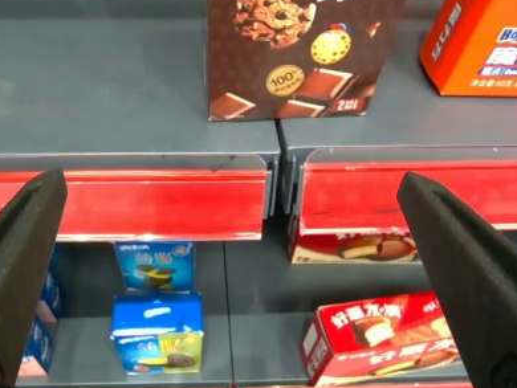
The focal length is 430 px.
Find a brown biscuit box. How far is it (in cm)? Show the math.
Pixel: (302, 12)
Edge pixels: (207, 39), (391, 39)
Apparent size = 391 - 207 = 184 px
Real size: about 8.3 cm
Depth = focal length * real size / apparent size = 430 * 8.3 / 184 = 19.4 cm
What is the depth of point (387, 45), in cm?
19.6
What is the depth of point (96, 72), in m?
0.26
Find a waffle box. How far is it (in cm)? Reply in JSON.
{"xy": [379, 337], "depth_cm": 43.4}
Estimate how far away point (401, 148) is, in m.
0.21
